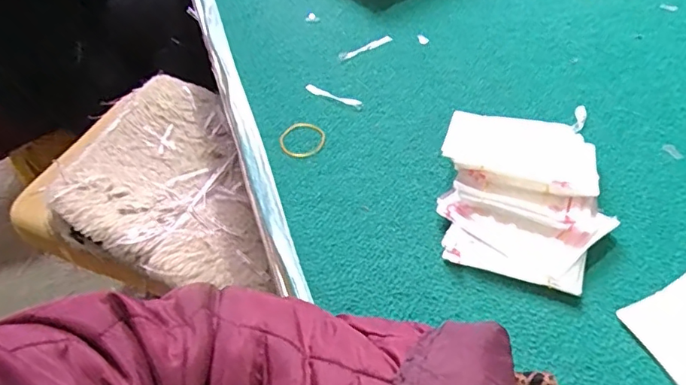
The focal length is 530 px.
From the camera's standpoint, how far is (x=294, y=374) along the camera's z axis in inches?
10.56

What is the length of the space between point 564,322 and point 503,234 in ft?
0.240

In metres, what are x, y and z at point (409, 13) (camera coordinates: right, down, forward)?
(0.080, -0.216, 0.639)

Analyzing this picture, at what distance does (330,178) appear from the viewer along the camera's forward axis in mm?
453

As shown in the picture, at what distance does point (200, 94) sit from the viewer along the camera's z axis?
0.820m

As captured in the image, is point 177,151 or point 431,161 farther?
point 177,151

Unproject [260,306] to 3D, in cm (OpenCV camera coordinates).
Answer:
(-4.7, 6.5, 30.3)

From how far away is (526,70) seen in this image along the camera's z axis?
0.537 metres

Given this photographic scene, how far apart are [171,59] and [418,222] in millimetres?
865

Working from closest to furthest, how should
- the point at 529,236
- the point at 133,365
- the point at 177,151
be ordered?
the point at 133,365 → the point at 529,236 → the point at 177,151

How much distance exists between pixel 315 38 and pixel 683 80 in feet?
1.236

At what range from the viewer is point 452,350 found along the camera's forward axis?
25.2cm

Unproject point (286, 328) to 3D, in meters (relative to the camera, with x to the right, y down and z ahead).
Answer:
(-0.030, 0.074, 0.288)

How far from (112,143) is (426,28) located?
45.7 cm

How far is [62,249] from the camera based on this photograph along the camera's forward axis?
2.192ft

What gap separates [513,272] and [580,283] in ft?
0.143

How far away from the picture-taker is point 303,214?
16.84 inches

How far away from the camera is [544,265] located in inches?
14.45

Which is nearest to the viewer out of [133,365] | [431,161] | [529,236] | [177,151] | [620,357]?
[133,365]

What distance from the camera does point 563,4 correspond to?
617 millimetres

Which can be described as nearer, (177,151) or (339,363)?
(339,363)

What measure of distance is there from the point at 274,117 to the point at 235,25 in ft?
0.610

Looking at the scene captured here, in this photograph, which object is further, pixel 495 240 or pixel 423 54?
pixel 423 54
